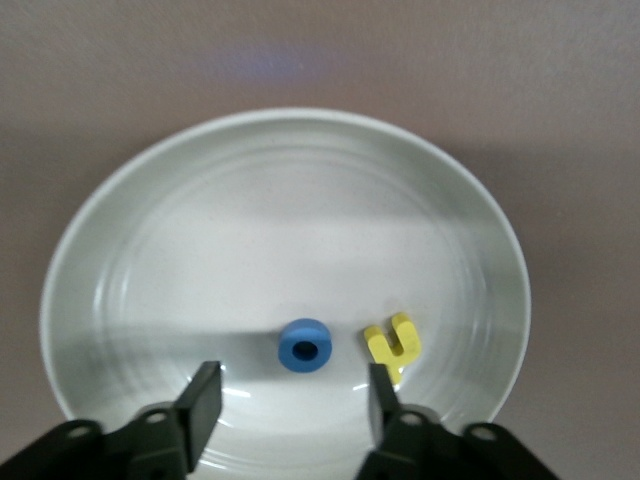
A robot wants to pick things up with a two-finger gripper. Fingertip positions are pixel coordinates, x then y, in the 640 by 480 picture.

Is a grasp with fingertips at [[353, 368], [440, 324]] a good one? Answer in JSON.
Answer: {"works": true}

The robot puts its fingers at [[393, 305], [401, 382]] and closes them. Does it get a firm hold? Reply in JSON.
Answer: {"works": false, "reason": "slips"}

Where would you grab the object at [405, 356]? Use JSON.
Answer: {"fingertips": [[354, 367], [440, 328]]}

